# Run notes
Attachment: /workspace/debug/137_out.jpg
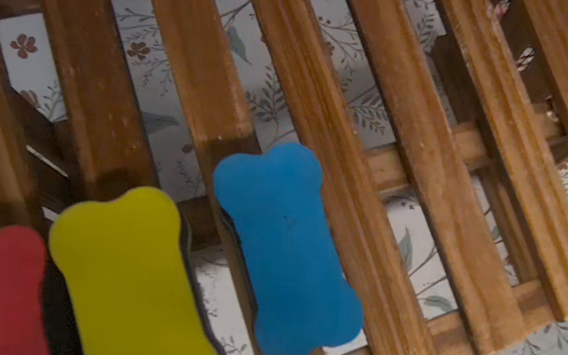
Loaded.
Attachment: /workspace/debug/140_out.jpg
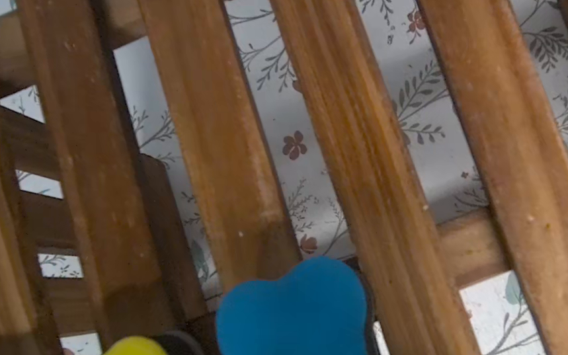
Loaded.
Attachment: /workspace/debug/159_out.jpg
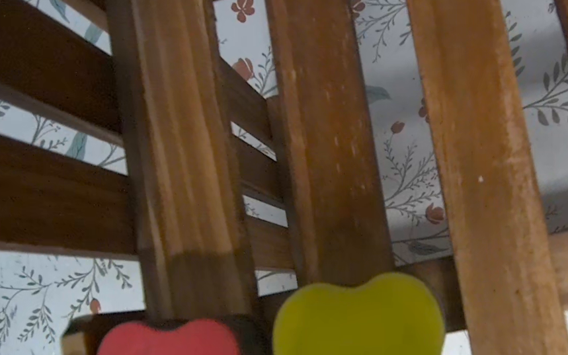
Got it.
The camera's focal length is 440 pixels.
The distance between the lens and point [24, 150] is 119 millimetres.
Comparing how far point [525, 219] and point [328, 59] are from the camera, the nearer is point [525, 219].
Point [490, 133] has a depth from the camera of 106 millimetres.
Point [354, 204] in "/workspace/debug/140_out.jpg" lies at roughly 120 millimetres from the camera.
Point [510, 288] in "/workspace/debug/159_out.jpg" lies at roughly 97 millimetres from the camera.
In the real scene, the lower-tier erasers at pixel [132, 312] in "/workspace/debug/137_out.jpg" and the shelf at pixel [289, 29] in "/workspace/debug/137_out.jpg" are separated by 119 millimetres, point to point.
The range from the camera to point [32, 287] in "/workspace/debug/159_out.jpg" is 340 millimetres.
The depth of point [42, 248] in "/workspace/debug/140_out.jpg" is 166 millimetres.
